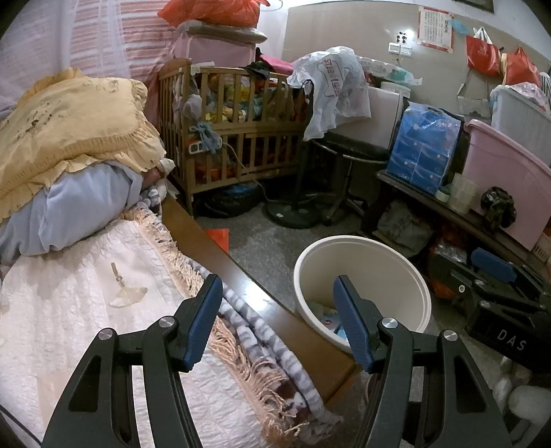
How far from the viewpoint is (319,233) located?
1251 millimetres

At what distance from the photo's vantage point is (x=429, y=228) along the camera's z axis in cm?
87.1

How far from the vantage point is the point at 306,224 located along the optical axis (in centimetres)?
125.9

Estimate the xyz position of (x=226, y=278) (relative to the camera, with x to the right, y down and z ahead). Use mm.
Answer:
(-77, 84, 335)

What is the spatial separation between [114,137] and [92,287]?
0.297 meters

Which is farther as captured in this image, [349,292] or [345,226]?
[345,226]

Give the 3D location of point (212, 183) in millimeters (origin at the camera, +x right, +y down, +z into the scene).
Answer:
(-327, -211, 1106)

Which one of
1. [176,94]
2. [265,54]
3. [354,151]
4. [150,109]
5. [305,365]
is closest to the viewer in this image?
[305,365]

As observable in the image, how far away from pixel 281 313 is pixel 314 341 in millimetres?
62

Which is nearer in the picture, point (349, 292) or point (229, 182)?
point (349, 292)

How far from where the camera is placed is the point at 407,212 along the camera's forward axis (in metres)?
0.939

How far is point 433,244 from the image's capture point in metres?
0.889

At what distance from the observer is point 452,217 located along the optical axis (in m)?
0.691

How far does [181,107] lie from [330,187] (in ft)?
3.715

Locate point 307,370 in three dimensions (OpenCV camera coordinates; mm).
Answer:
(37, 173, 220)

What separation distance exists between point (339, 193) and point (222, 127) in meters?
0.830

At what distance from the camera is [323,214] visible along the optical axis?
1.344m

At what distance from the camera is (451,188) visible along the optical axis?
73.0 cm

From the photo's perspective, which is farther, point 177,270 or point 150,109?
point 150,109

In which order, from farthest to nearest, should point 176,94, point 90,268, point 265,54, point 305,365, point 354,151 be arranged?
point 265,54, point 354,151, point 176,94, point 90,268, point 305,365

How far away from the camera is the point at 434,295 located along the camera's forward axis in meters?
0.840

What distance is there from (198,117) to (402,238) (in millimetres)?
1084

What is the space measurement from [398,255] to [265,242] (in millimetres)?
786
